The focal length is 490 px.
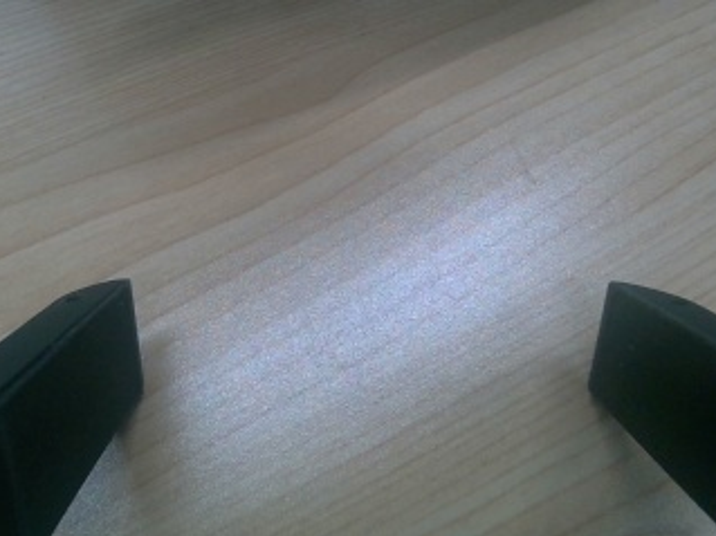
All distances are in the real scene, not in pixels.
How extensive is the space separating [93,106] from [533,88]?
0.150 m

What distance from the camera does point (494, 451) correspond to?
0.113 m

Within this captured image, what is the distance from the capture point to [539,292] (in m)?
0.133

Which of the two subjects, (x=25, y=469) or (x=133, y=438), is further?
(x=133, y=438)

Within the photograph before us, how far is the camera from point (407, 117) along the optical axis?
0.162 m

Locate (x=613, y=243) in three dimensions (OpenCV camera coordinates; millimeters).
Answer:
(72, -7, 142)

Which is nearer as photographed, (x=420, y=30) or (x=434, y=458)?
(x=434, y=458)

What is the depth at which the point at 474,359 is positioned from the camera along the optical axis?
123mm

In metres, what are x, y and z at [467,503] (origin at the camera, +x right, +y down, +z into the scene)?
(0.024, 0.051, 0.108)

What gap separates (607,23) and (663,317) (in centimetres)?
15.8

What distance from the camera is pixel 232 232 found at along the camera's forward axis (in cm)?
13.7

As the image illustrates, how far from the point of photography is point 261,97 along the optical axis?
0.164 m

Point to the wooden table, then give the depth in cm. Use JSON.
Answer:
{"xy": [331, 169], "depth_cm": 15.0}

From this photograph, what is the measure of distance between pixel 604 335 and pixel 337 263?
68mm

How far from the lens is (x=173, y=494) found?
10.6 cm

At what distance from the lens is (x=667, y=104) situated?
6.73 inches

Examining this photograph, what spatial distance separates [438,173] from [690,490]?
0.333ft

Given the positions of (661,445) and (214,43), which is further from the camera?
(214,43)
